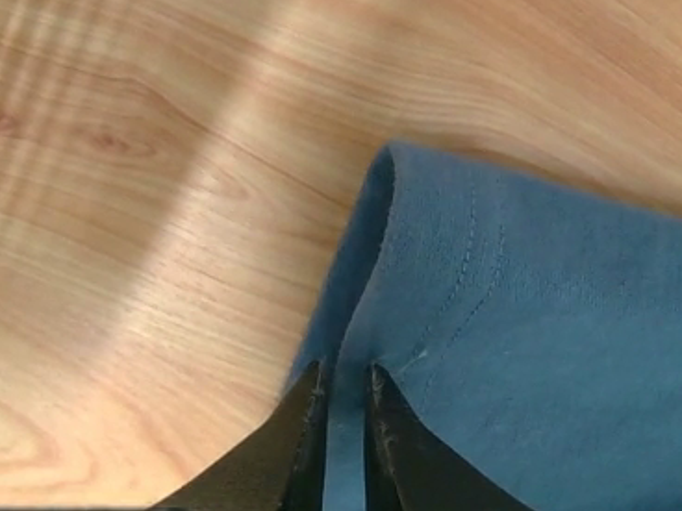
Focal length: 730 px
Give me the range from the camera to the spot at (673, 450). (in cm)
16.4
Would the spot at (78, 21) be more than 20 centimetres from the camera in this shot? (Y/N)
N
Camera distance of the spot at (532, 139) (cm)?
14.1
